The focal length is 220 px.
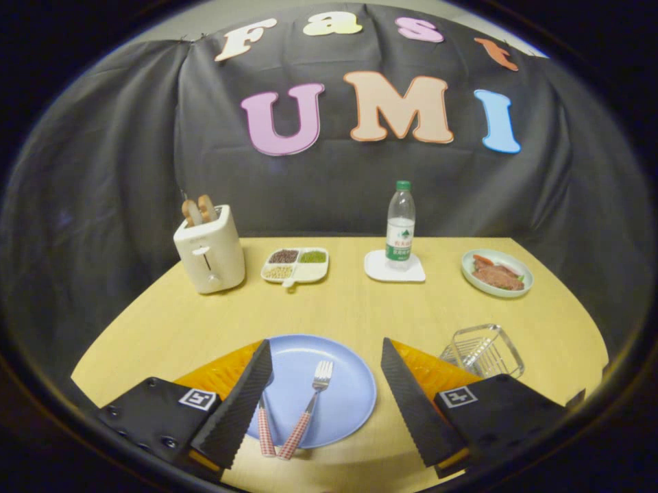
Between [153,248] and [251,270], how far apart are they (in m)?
0.555

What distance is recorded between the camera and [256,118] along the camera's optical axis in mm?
637

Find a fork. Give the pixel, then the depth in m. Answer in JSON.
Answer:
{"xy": [310, 404], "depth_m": 0.220}

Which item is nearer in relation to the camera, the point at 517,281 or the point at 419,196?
the point at 517,281

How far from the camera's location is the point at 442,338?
0.324 meters

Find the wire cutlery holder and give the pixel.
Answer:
[482, 350]

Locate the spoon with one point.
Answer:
(264, 431)

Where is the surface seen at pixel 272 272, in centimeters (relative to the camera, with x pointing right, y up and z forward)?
(-13.6, -7.0, 52.5)

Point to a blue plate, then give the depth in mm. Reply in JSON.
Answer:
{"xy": [337, 372], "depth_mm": 271}

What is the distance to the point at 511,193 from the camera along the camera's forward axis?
597 millimetres

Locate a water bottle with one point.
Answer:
[400, 226]

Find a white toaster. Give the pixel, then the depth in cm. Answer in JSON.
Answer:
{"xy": [210, 253], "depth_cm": 43.5}

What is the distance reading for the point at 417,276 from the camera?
491 millimetres

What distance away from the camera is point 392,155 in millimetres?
649

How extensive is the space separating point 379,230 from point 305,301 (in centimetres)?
43.8

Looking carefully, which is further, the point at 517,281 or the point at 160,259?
the point at 160,259

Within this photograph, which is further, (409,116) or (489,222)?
(489,222)

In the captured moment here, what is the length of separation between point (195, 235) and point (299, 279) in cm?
25.2

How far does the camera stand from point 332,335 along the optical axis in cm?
35.8

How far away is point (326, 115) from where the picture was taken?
24.26 inches

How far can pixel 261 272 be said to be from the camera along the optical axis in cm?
52.9

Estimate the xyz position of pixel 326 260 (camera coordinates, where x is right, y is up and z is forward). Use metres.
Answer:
(-0.006, -0.040, 0.564)

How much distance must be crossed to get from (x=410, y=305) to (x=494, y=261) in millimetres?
321
